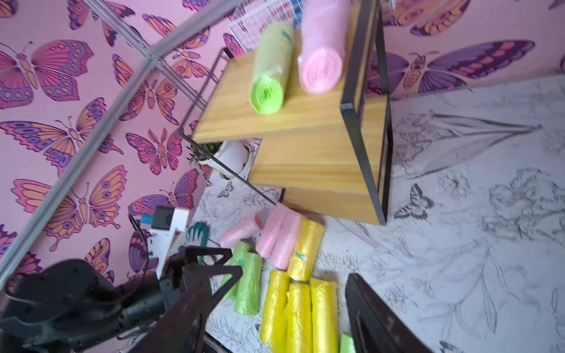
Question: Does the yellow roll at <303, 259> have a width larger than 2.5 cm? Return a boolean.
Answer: True

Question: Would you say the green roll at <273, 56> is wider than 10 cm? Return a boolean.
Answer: False

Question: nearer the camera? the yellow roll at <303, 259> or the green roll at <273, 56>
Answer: The green roll.

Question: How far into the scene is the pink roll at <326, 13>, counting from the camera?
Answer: 22.5 cm.

